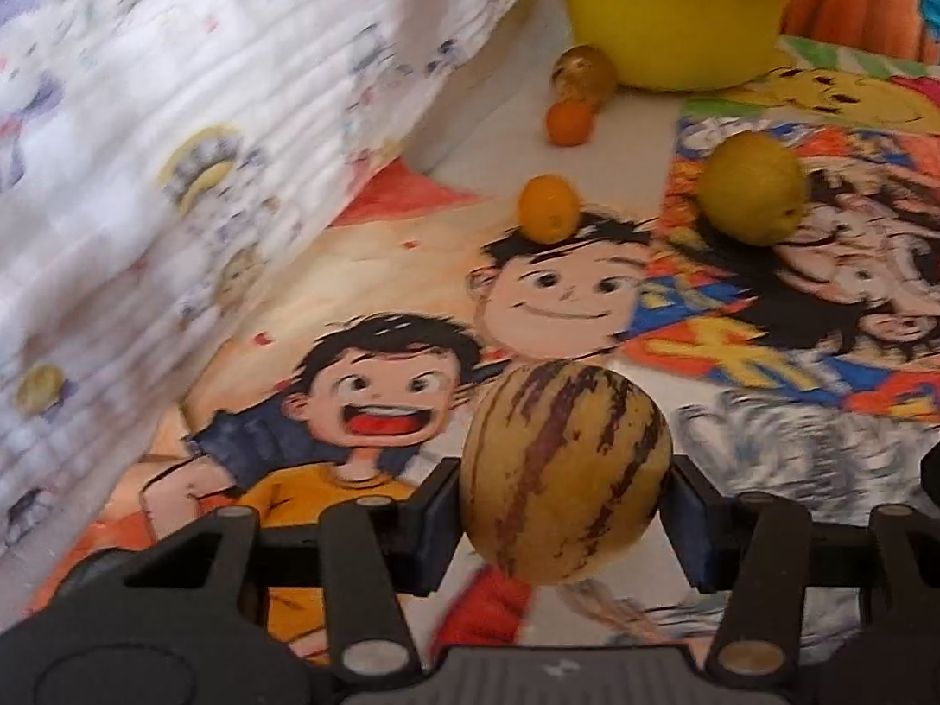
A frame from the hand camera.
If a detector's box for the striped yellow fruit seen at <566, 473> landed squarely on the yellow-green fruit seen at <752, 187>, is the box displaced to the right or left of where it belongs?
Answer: right
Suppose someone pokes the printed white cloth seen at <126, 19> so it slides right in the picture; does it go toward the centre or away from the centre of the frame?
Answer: toward the centre
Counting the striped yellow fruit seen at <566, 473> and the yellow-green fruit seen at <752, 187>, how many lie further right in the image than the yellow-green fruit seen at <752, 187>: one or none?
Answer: none
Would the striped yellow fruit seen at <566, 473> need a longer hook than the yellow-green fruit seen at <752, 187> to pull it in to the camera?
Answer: no
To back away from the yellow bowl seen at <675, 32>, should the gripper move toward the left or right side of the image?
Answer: left
